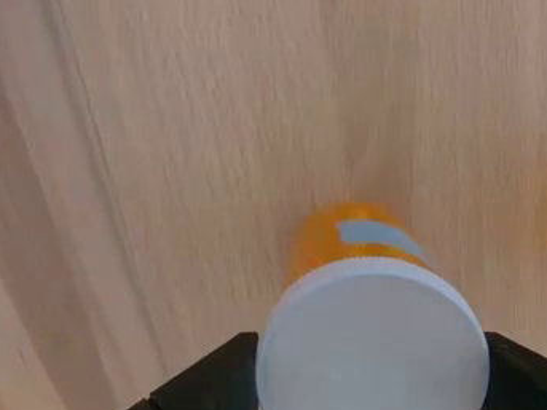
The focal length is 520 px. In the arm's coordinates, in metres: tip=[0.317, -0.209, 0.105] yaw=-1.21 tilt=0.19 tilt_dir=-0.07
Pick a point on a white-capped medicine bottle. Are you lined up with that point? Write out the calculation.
White-capped medicine bottle: pixel (369, 356)
Spot straight below the gripper: (374, 351)
Offset right in the picture ≈ -0.004 m
Offset up in the picture ≈ 0.005 m
Picture right, in the arm's axes = (cos(yaw), sin(yaw)) = (cos(-1.21), sin(-1.21)) = (0.353, -0.936)
Picture up, in the arm's axes = (-sin(yaw), cos(yaw)) = (0.936, 0.353)
Move = offset right × picture right + offset up × picture up = -0.004 × (0.353, -0.936) + 0.005 × (0.936, 0.353) = (0.003, 0.006) m
Target = tip + move = (0.317, -0.209) + (0.003, 0.006) = (0.320, -0.203) m
Distance to move = √(0.003² + 0.006²) = 0.007 m
Lined up (within 0.02 m)? 0.007 < 0.02, so yes
